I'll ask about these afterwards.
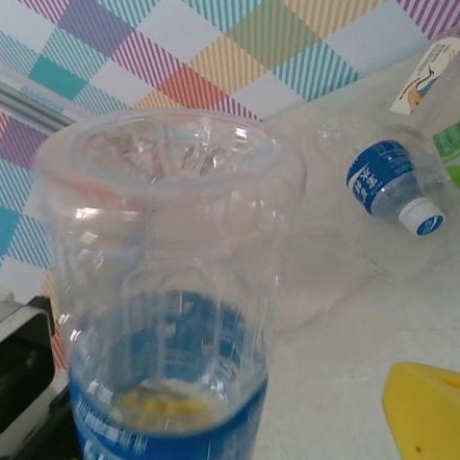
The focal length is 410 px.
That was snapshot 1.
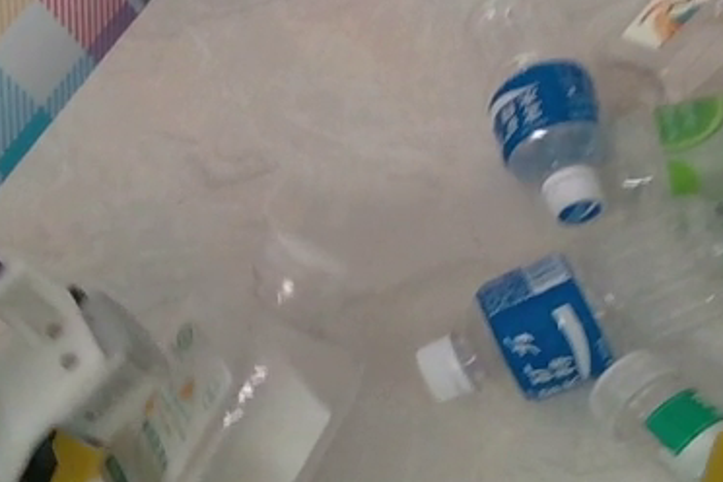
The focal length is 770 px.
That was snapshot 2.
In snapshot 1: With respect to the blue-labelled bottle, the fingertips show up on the left side of the frame.
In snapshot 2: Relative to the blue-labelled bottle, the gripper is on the left.
